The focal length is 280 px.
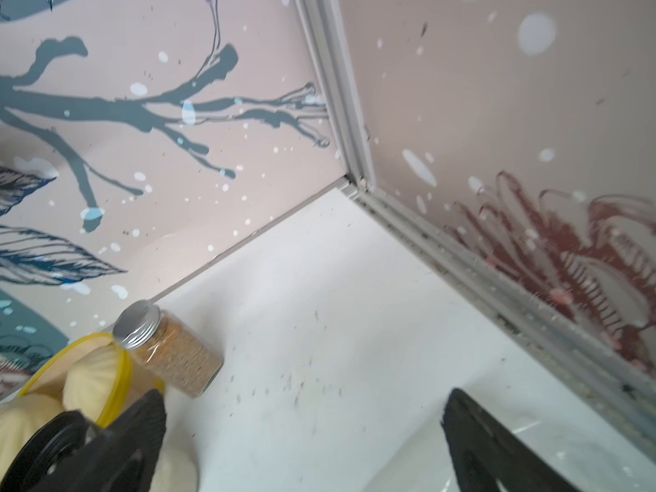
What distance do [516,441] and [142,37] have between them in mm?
477

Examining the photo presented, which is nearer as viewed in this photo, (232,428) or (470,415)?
(470,415)

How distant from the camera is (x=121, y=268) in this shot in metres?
0.444

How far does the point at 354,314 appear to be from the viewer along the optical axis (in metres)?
0.327

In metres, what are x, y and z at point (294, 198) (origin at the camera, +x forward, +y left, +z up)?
(0.531, 0.067, 0.084)

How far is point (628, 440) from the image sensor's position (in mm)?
211

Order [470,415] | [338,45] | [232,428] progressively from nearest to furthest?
[470,415]
[232,428]
[338,45]

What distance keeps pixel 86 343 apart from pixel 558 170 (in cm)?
51.9

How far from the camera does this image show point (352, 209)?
1.468ft

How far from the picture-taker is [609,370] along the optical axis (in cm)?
28.0

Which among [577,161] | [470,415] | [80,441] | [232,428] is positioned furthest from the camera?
[232,428]

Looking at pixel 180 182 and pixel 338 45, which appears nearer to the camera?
pixel 338 45

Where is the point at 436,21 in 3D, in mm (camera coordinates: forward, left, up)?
(254, -94, 183)

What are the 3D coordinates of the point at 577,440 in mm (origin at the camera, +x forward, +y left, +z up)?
(216, -173, -127)

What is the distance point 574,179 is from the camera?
233mm

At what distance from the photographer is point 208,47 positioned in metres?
0.369

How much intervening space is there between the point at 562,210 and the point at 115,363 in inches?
18.16

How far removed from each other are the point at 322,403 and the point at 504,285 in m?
0.247

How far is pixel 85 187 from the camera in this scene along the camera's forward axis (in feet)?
1.228

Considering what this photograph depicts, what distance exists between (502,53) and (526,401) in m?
0.249

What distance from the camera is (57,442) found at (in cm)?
17.8

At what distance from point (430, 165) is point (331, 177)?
21.4 centimetres
